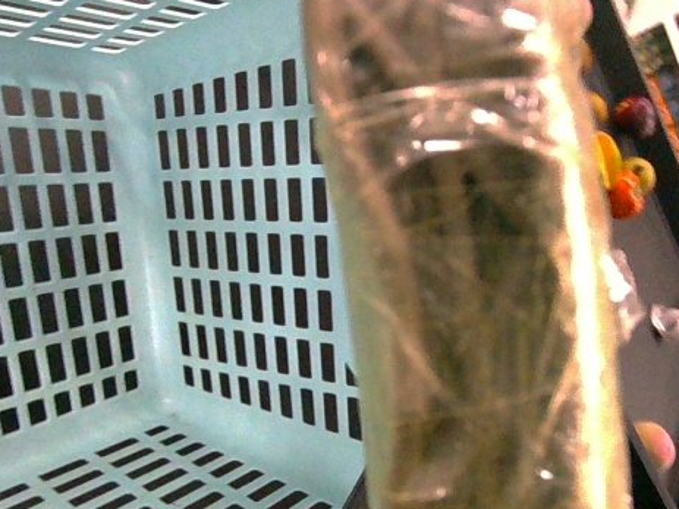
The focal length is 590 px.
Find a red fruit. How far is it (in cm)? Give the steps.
Position in the image: (635, 115)
Endpoints: (635, 96), (635, 135)
Apparent span = 135 − 96 = 39 px
Physical span ≈ 8.3 cm
Distance = focal length × physical span ÷ apparent span = 590 × 8.3 ÷ 39 = 125.6 cm
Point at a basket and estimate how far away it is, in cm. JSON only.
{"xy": [134, 423], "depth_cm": 33.6}
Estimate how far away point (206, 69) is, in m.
0.29
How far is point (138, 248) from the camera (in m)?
0.33
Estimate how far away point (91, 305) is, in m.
0.32
